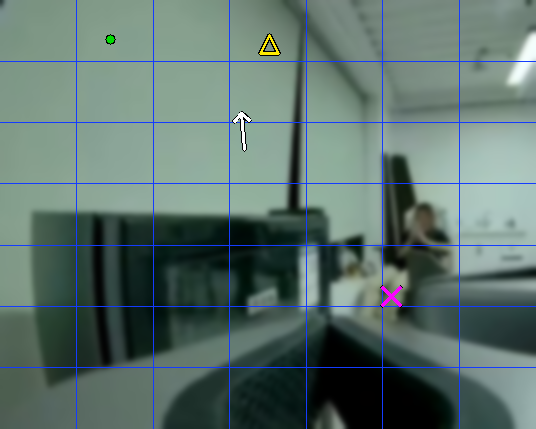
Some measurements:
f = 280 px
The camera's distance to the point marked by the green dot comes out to 0.86 m.
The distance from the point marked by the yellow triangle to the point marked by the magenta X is 2.16 m.
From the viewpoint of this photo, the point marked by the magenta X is 2.24 m away.
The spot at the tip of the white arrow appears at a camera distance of 1.50 m.
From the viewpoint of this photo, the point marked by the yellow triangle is 1.69 m away.
